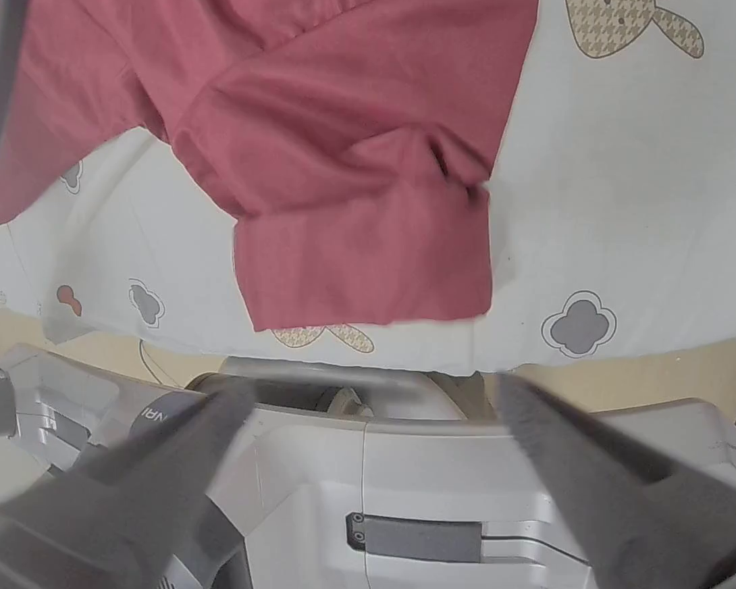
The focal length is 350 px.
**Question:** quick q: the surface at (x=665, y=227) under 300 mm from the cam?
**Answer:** Yes.

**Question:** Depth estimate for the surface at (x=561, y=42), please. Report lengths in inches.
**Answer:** ~4.9 in.

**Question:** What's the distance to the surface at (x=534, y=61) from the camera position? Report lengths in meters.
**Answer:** ~0.132 m.

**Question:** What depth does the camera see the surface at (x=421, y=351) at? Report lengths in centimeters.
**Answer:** ~23.6 cm.

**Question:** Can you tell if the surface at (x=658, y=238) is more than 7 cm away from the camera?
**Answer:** Yes.

